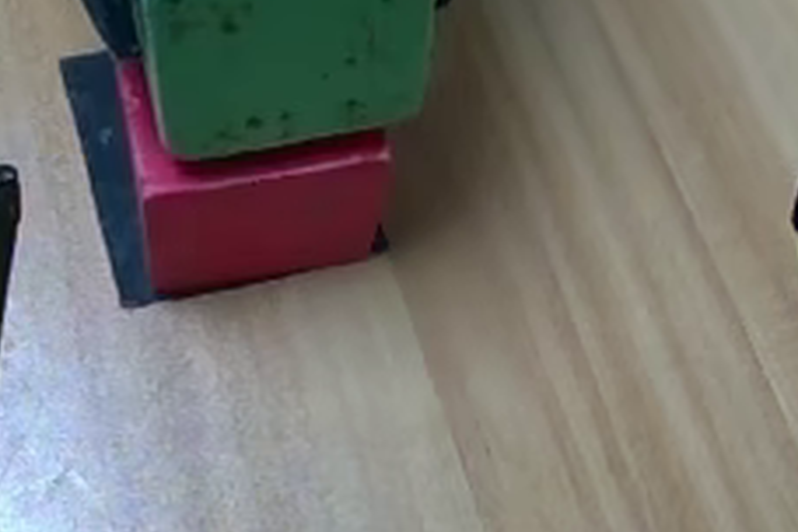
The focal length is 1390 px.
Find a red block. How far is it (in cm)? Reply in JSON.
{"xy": [285, 208], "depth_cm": 22.2}
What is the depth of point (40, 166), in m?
0.25
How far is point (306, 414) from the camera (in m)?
0.23
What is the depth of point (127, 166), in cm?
25.0
